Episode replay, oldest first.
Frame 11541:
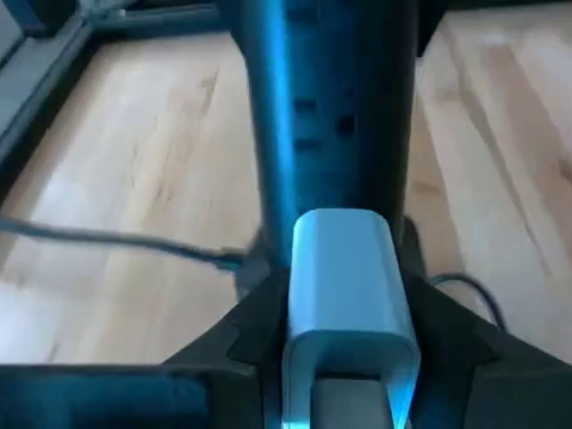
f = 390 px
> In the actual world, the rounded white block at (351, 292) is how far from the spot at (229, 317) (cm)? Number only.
2.4
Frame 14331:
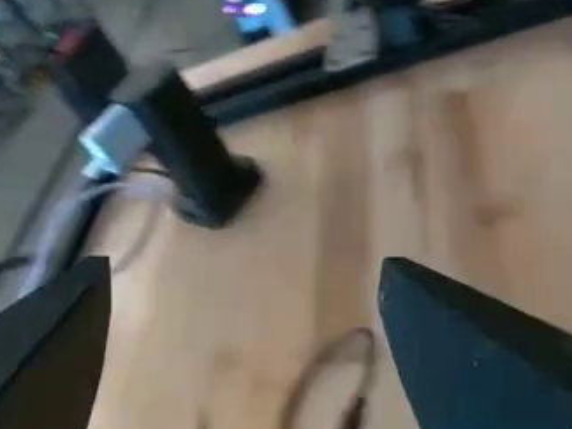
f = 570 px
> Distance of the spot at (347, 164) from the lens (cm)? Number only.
51.7
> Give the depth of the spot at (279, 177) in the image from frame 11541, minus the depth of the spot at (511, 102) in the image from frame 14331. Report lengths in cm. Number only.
-36.1
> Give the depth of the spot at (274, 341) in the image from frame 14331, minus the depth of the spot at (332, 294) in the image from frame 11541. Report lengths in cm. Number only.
33.9
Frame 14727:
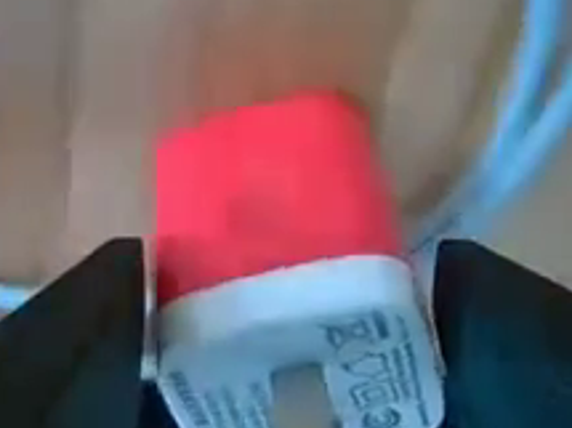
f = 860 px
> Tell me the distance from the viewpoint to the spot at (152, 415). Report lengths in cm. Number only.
15.7
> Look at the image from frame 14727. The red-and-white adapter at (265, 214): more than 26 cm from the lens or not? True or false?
False.
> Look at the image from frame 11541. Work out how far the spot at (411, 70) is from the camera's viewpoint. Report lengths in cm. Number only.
11.7
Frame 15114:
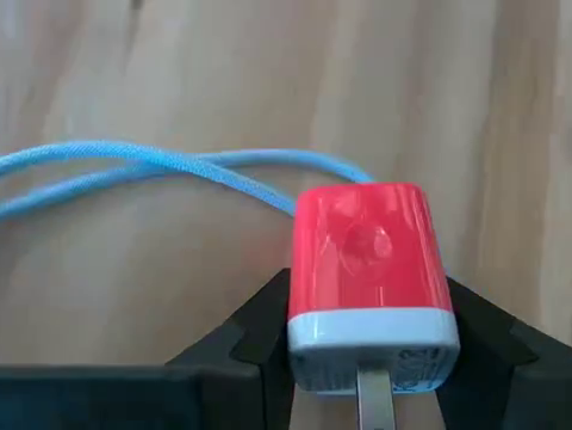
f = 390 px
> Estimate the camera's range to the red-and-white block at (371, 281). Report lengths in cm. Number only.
7.2
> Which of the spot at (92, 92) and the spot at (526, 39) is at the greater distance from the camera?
spot at (526, 39)
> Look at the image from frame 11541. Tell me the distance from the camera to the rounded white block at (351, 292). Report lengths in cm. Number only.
7.7
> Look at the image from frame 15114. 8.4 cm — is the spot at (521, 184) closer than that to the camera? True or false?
False.
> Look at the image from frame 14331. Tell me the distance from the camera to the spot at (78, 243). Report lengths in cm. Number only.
60.3
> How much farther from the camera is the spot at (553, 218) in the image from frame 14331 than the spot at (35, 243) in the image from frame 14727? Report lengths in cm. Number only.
25.7
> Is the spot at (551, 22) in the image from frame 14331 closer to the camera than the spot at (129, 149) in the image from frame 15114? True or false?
False.
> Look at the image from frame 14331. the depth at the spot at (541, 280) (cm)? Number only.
36.9
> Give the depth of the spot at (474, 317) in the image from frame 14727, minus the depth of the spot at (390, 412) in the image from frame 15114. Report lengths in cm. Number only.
2.6
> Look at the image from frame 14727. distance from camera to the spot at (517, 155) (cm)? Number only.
13.0
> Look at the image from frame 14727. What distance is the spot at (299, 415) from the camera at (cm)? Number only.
10.1
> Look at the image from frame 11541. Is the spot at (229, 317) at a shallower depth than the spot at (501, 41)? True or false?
True.
